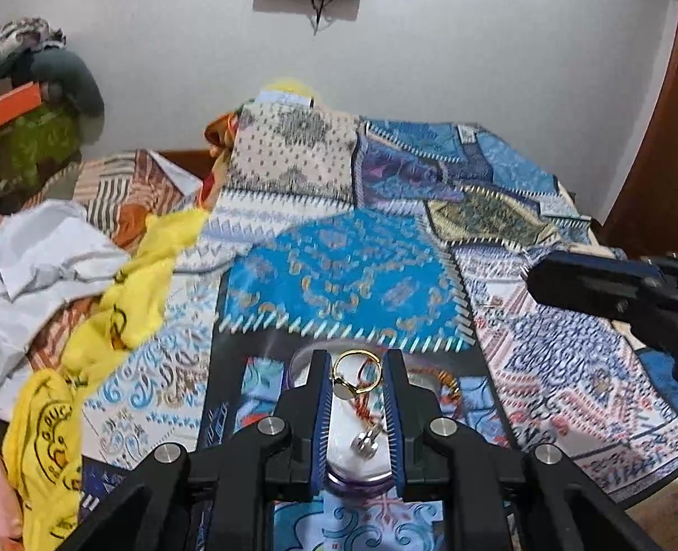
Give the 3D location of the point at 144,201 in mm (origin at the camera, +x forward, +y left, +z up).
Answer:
(749, 491, 183)

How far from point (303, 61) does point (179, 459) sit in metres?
1.450

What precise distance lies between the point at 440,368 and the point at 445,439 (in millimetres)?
197

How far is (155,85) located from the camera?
1.144 meters

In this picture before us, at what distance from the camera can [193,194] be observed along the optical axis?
26.40 inches

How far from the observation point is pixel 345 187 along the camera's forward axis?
0.564 metres

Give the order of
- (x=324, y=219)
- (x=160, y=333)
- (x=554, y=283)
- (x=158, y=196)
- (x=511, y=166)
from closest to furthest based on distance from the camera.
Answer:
(x=554, y=283) → (x=160, y=333) → (x=324, y=219) → (x=511, y=166) → (x=158, y=196)

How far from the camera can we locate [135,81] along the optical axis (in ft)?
3.632

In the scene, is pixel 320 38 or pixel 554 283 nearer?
pixel 554 283

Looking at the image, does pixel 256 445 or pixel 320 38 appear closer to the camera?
pixel 256 445

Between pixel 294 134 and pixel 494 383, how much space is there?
49.9 centimetres

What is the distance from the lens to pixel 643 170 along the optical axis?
139.7cm

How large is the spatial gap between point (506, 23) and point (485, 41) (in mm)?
150

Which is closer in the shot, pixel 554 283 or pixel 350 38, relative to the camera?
pixel 554 283

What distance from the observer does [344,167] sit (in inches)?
22.92

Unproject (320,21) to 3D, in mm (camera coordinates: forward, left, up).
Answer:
(1082, 89, 997)

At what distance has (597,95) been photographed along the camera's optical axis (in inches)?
50.68

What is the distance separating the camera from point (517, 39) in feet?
3.710

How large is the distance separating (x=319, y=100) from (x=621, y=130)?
180.9 cm

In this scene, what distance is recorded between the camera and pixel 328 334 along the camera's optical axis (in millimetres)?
257

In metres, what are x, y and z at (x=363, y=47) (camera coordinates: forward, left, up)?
(1.172, -0.086, 0.924)

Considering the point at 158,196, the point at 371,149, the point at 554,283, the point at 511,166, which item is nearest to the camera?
the point at 554,283

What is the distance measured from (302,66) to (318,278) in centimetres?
125.3
